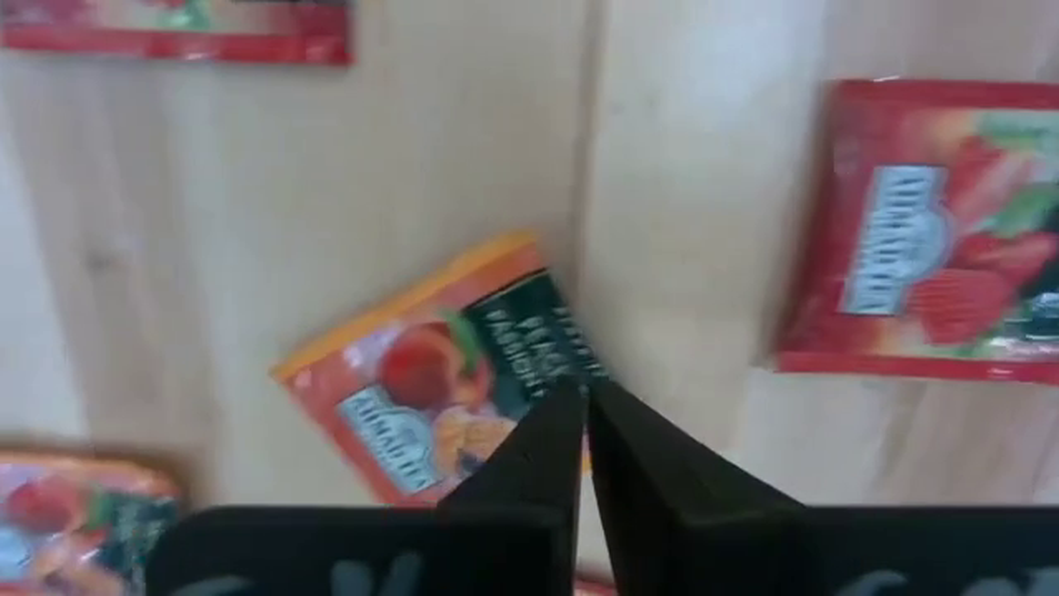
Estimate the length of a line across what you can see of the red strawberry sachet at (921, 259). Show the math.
Actual size ≈ 6.4 cm
Endpoints: (918, 375), (928, 82)
Apparent size = √((928 - 918)² + (375 - 82)²) = 293 px
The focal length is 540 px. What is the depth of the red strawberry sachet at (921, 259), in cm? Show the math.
Distance from the camera = focal length · actual size / apparent size = 540 · 6.4 / 293 = 11.8 cm
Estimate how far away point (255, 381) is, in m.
0.137
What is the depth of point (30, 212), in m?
0.125
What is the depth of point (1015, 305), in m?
0.116
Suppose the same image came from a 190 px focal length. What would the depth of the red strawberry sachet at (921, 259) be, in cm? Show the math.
Distance from the camera = focal length · actual size / apparent size = 190 · 6.4 / 293 = 4.2 cm
